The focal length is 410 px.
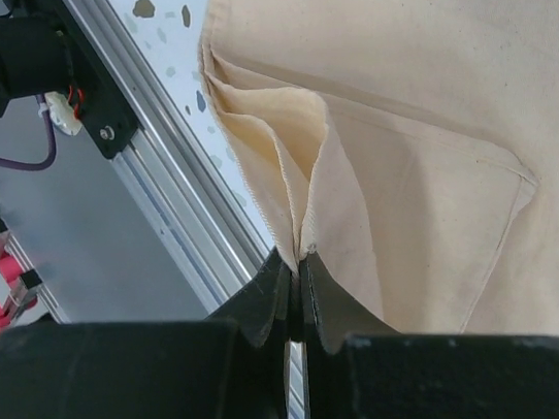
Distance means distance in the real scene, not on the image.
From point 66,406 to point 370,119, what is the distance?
0.21m

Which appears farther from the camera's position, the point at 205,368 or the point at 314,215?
the point at 314,215

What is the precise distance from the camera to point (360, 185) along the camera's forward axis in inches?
9.22

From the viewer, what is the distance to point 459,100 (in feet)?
0.61

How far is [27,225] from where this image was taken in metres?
0.65

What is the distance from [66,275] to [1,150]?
201 mm

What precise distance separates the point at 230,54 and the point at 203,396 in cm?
25.8

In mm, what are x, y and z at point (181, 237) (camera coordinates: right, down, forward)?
(-93, 27, 390)

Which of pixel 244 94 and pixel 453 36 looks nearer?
pixel 453 36

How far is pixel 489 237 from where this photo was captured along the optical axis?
203 mm

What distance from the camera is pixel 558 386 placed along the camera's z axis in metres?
0.03

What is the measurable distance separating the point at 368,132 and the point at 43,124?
0.41 metres

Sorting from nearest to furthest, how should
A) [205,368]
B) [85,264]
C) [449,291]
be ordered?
[205,368] < [449,291] < [85,264]

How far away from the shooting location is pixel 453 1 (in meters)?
0.17

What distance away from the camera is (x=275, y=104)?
0.728ft

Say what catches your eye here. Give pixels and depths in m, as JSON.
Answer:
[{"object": "aluminium rail", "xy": [158, 176], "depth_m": 0.374}, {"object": "sheet", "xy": [427, 73], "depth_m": 0.190}]

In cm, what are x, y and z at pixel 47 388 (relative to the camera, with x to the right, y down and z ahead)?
(-1.8, 1.4, 3.2)

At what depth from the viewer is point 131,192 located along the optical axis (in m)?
0.41
